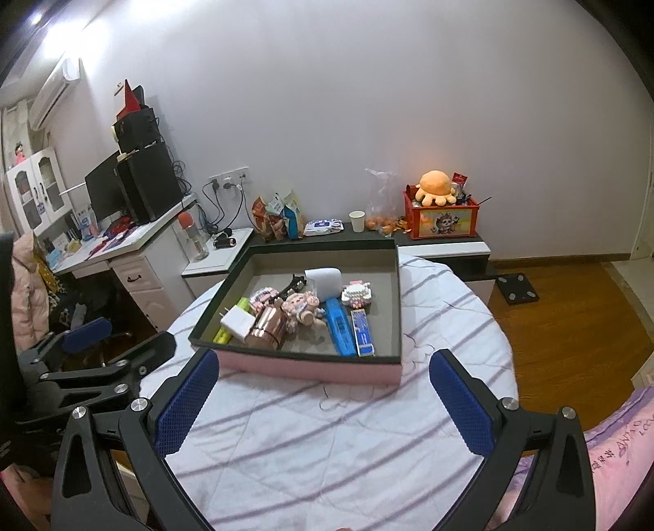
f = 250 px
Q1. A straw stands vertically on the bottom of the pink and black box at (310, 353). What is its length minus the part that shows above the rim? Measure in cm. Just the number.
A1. 5.3

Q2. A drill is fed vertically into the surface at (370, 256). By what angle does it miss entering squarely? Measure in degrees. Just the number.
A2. 80

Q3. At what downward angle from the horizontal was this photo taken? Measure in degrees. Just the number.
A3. 34

